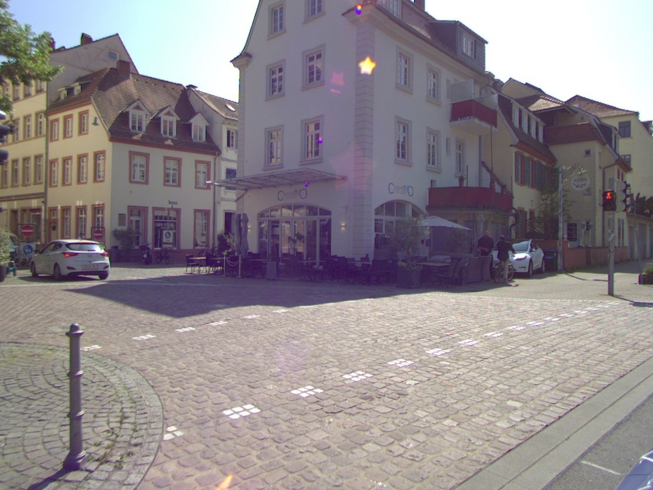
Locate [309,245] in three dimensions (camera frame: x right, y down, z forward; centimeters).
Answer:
(-80, 5, 2151)

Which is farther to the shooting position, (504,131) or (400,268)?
(504,131)

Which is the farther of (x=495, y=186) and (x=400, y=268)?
(x=495, y=186)

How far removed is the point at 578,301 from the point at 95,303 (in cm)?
1099

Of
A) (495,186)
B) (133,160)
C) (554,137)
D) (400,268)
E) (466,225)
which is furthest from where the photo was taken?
(554,137)

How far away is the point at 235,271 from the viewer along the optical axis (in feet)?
71.5

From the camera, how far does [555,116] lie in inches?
1413

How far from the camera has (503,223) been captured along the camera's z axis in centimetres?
2546

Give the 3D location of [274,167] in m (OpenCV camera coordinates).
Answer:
(-2.63, -3.73, 22.66)

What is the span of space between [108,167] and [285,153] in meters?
13.2

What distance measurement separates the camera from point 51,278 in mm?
16295

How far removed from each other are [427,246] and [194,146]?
1820 centimetres

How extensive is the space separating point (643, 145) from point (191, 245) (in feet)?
155

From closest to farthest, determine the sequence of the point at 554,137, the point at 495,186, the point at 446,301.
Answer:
the point at 446,301 < the point at 495,186 < the point at 554,137

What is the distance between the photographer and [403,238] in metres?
14.9

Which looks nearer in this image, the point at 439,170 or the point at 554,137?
the point at 439,170

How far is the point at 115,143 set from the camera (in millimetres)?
27981

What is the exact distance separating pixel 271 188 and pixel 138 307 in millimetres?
14340

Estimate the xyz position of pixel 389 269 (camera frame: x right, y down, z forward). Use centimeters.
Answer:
(220, 82, 1637)

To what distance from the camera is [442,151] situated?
2373 centimetres

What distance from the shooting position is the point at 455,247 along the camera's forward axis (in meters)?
17.5

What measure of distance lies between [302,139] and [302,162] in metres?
1.05

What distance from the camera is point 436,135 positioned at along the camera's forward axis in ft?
77.6
